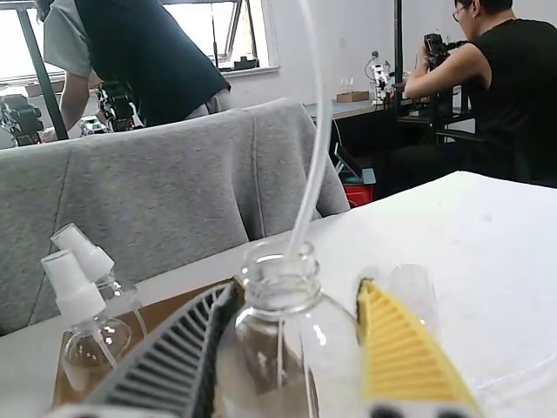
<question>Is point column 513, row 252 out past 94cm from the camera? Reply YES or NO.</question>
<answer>NO</answer>
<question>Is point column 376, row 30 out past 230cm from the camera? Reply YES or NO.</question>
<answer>YES</answer>
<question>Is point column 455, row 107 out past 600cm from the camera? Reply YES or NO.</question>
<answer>NO</answer>
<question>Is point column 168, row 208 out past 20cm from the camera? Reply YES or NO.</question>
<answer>YES</answer>
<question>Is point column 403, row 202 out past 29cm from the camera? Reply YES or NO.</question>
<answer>YES</answer>
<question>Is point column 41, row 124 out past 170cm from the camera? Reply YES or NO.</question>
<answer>NO</answer>
